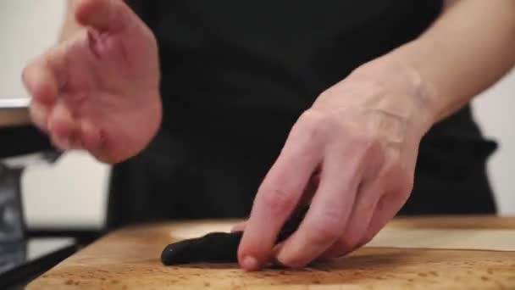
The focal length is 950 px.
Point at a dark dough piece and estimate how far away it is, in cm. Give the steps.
Position in the image: (218, 244)
Edges: (161, 259), (303, 217)
Span in the image = sqrt((303 - 161)^2 + (259 - 217)^2) = 148 px
Actual span: about 9.5 cm
Depth = focal length * actual span / span in the image = 950 * 9.5 / 148 = 61.0 cm
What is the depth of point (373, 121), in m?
0.60
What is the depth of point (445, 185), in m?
0.85
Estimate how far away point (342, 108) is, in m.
0.60
